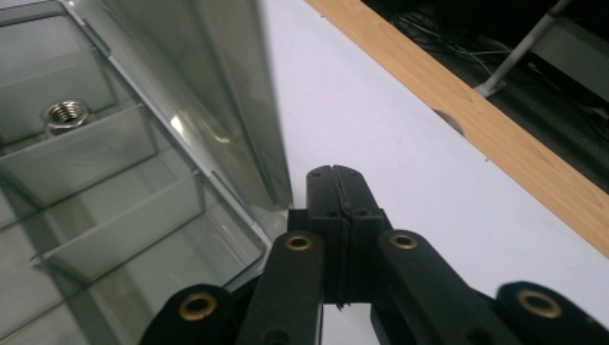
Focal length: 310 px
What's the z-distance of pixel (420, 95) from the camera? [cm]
29.9
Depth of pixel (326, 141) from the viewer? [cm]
21.8
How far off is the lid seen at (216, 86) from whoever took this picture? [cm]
22.2
